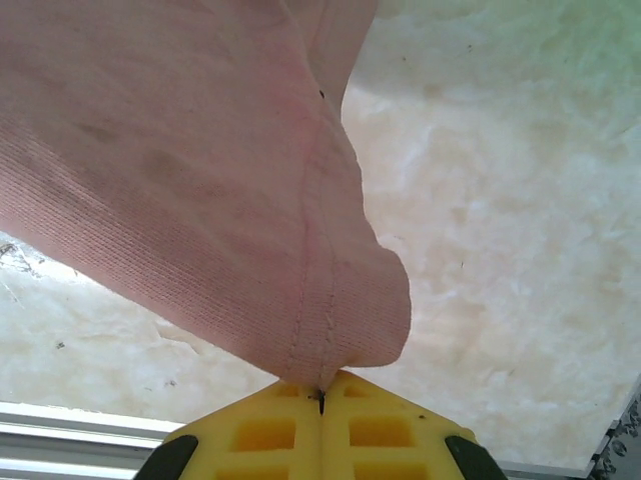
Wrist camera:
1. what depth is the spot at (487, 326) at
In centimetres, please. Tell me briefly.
28.3 centimetres, roughly.
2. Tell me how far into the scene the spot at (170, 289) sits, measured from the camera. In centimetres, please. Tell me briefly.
Roughly 7.8 centimetres from the viewpoint.
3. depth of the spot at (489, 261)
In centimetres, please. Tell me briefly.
Approximately 26.7 centimetres.
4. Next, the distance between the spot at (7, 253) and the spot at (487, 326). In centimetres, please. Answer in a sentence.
I'd say 31.0 centimetres.
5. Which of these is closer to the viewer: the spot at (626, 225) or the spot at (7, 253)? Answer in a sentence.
The spot at (7, 253) is in front.
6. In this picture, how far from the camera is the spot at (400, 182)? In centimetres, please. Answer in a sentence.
Its depth is about 24.1 centimetres.
